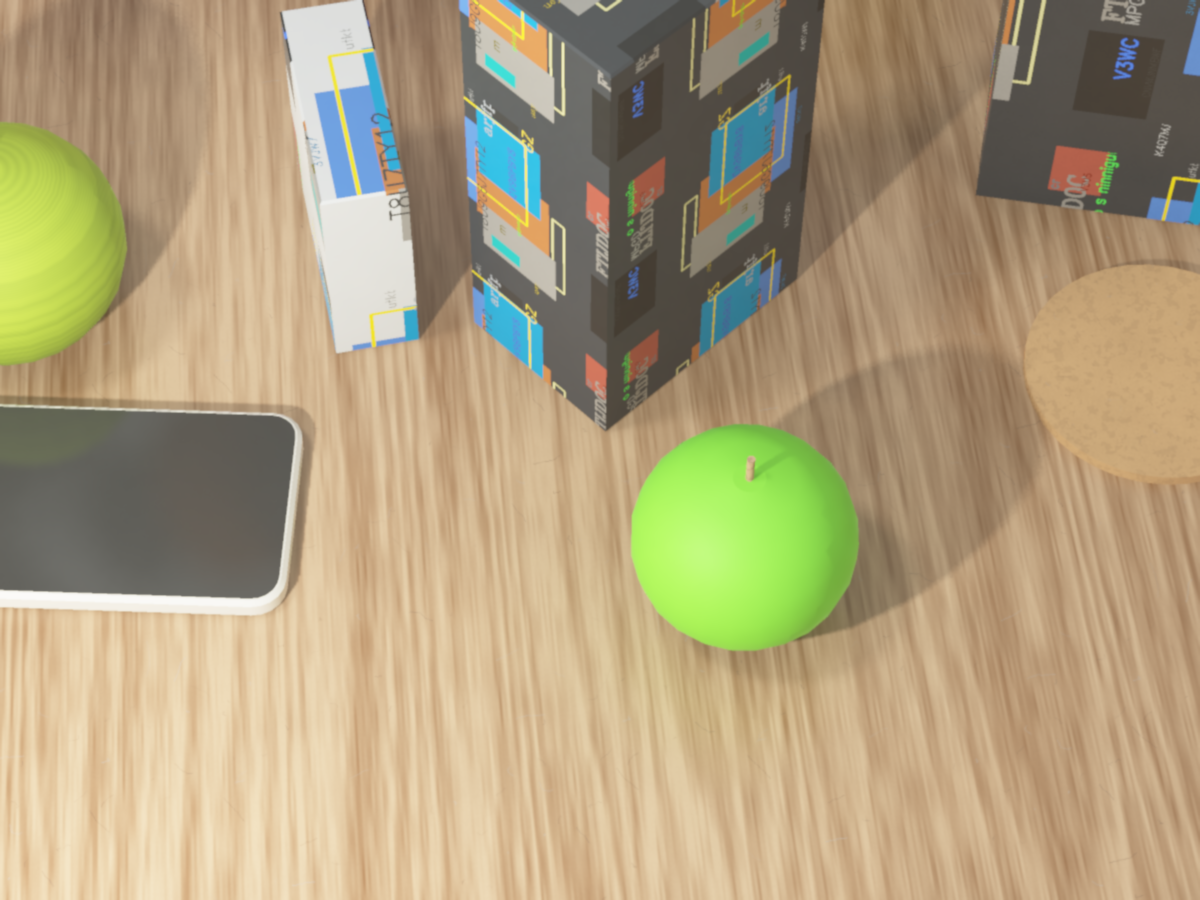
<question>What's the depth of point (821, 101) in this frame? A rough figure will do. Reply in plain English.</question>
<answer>42 inches or so.</answer>
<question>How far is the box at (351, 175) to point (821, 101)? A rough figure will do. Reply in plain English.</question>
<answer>Best guess: 8 inches.</answer>
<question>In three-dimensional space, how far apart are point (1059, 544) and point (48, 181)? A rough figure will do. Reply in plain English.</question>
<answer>Around 14 inches, point to point.</answer>
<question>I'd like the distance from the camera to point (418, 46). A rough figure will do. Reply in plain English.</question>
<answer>Around 42 inches.</answer>
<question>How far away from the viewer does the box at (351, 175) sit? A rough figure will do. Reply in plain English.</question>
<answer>Estimated at 37 inches.</answer>
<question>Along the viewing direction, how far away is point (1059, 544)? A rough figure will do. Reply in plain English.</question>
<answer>Roughly 37 inches from the viewpoint.</answer>
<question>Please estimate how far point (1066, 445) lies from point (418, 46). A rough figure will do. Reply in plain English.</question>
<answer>~11 inches</answer>
